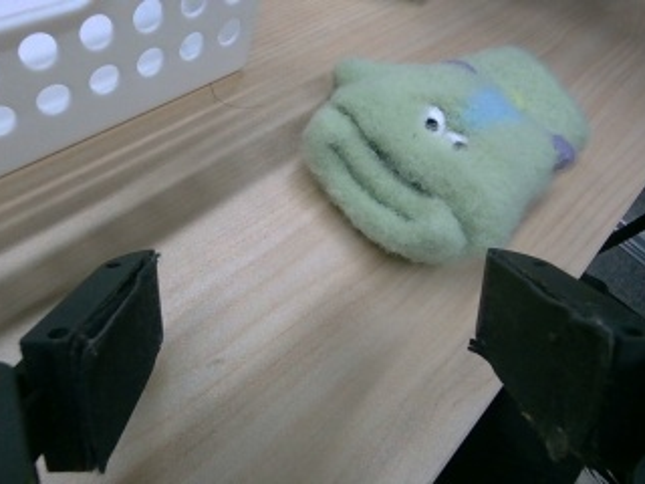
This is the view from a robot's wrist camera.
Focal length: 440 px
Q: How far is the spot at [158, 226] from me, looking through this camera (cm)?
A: 12.5 cm.
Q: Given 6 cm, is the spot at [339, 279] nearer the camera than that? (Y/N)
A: N.
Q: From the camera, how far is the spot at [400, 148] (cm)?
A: 13.5 cm.
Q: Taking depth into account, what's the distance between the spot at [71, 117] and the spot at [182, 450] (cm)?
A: 9.5 cm.
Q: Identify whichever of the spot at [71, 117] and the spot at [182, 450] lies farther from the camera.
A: The spot at [71, 117].
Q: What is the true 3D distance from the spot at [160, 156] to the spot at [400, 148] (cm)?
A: 7.5 cm.
